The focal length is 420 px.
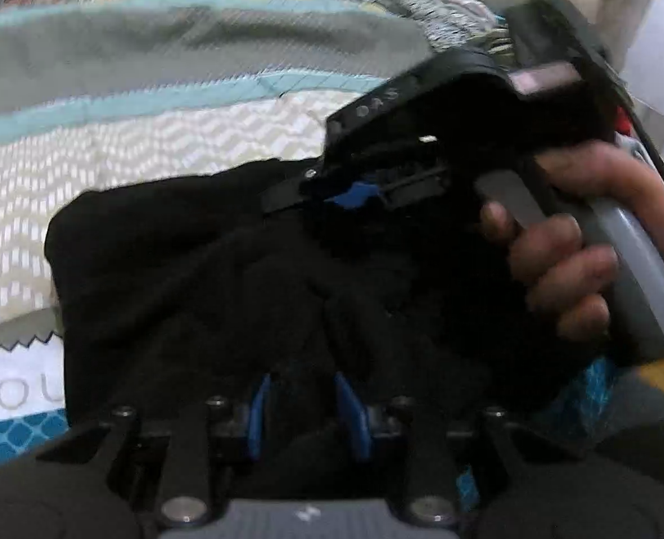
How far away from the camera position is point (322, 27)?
0.654m

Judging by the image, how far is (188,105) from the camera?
0.422 metres

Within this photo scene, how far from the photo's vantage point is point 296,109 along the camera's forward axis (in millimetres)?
433

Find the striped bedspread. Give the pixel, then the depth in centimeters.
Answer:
[16, 169], 27.2 centimeters

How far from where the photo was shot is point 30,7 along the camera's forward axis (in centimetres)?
43.8

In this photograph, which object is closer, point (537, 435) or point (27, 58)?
point (537, 435)

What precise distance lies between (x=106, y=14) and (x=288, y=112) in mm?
365

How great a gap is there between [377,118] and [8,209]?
0.854 feet

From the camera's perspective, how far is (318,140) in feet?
1.250

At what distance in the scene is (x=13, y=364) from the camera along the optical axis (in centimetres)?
14.9

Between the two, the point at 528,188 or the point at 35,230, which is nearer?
the point at 528,188

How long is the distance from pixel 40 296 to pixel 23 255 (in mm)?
42

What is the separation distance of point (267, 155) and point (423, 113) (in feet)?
0.755

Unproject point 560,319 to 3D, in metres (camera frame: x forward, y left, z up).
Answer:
(0.153, -0.094, -0.020)

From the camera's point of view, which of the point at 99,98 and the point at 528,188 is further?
the point at 99,98

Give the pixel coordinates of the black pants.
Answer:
(196, 282)

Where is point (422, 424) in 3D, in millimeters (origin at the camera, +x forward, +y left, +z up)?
(88, -20, -34)

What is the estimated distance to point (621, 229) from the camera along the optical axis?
0.143 metres

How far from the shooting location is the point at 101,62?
0.480 meters
